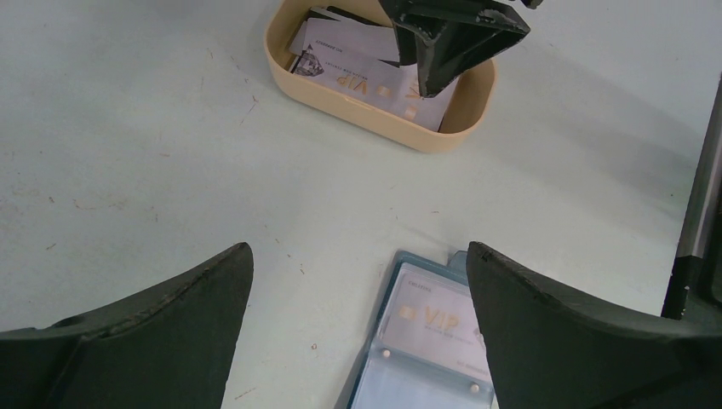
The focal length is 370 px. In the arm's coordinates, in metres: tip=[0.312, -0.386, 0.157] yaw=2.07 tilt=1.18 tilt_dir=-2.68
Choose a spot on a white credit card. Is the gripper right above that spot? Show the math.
White credit card: at (429, 330)
Where the gripper would land: (344, 282)
Error right in the image ≈ 0.062 m
Error up in the image ≈ -0.036 m
Image right, in the arm's axes = (cos(yaw), sin(yaw)) = (cos(2.07), sin(2.07)) = (-0.479, 0.878)
Image up, in the arm's axes = (-sin(yaw), cos(yaw)) = (-0.878, -0.479)
Move = error right · image right + error up · image up = 0.062 · (-0.479, 0.878) + (-0.036) · (-0.878, -0.479) = (0.002, 0.072) m
Target = tip + move = (0.312, -0.386) + (0.002, 0.072) = (0.314, -0.314) m
Distance to move = √(0.002² + 0.072²) = 0.072 m
Lined up (within 0.02 m)? 0.072 ≥ 0.02, so no
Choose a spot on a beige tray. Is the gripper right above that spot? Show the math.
Beige tray: at (470, 101)
Where the gripper would land: (344, 282)
Error right in the image ≈ 0.105 m
Error up in the image ≈ 0.150 m
Image right, in the arm's axes = (cos(yaw), sin(yaw)) = (cos(2.07), sin(2.07)) = (-0.479, 0.878)
Image up, in the arm's axes = (-sin(yaw), cos(yaw)) = (-0.878, -0.479)
Move = error right · image right + error up · image up = 0.105 · (-0.479, 0.878) + 0.150 · (-0.878, -0.479) = (-0.182, 0.020) m
Target = tip + move = (0.312, -0.386) + (-0.182, 0.020) = (0.130, -0.366) m
Distance to move = √((-0.182)² + 0.020²) = 0.183 m
Lined up (within 0.02 m)? 0.183 ≥ 0.02, so no
